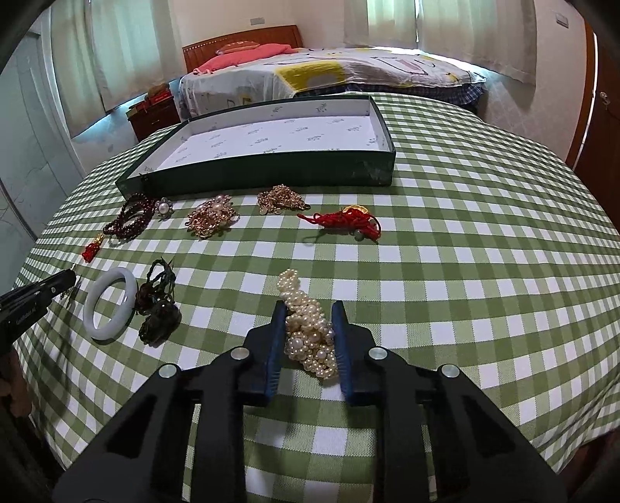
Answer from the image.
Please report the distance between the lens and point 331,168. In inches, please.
7.7 in
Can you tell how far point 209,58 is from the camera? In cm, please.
166.7 cm
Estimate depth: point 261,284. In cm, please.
14.9 cm
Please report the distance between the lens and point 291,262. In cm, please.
15.8 cm
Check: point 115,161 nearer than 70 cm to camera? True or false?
true
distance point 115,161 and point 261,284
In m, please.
0.589 m
